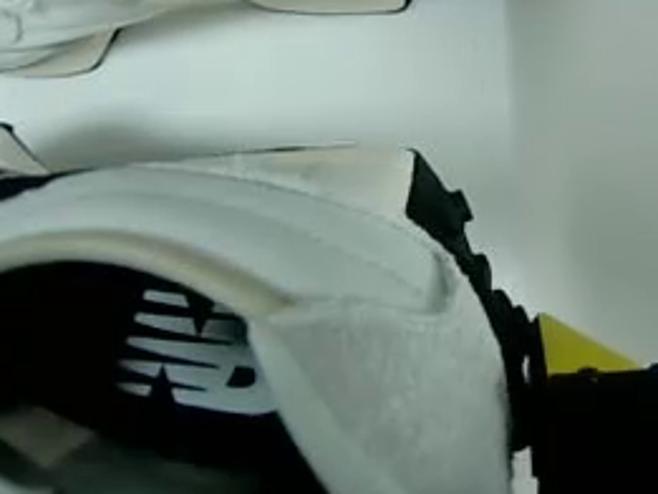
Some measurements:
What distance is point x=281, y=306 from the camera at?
Somewhere near 3.2 inches.
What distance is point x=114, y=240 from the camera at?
Somewhere near 3.5 inches.
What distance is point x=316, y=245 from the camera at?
Somewhere near 3.5 inches.
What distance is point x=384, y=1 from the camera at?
Somewhere near 8.7 inches.
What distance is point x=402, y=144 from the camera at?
Somewhere near 9.8 inches.
